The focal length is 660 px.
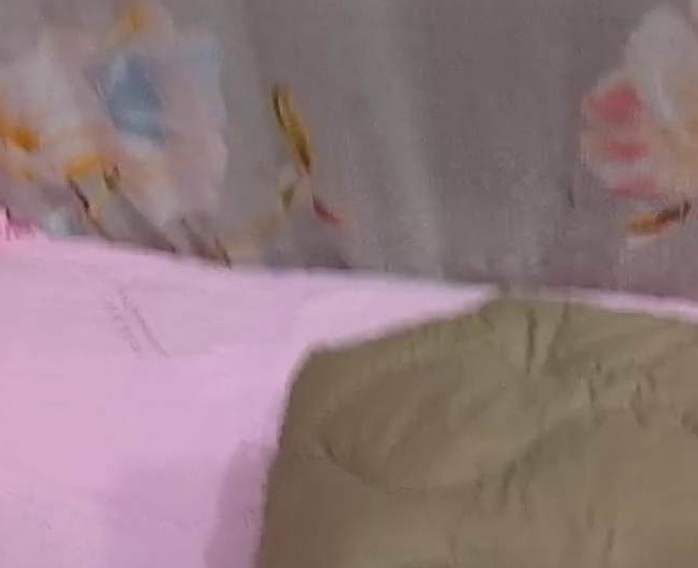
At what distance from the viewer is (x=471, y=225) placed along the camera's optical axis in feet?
1.660

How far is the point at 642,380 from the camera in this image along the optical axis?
0.243 m

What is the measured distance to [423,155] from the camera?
481 millimetres

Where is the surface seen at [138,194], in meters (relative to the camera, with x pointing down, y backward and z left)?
(-0.084, -0.552, 0.181)

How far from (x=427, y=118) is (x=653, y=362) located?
26.9 cm

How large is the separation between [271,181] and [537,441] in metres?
0.354

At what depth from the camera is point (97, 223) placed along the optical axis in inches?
22.79

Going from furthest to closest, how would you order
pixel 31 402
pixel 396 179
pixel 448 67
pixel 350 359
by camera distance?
pixel 396 179 → pixel 448 67 → pixel 31 402 → pixel 350 359

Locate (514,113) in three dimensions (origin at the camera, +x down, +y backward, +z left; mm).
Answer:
(-125, -448, -114)

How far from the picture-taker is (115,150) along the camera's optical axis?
0.530 m

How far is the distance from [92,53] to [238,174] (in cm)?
16.0

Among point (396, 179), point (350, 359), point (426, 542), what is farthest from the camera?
point (396, 179)

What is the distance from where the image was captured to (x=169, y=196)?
0.547 m

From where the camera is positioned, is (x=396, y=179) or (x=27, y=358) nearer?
(x=27, y=358)

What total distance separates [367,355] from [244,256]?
29.1cm

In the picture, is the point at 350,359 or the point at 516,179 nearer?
the point at 350,359

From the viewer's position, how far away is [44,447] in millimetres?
360

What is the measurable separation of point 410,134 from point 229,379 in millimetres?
217

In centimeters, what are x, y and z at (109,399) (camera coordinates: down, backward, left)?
(6.8, -39.6, 15.3)

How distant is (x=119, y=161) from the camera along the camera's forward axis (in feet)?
1.757

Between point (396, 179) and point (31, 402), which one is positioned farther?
point (396, 179)

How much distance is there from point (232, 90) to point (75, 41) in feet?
0.464

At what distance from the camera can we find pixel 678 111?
1.368ft
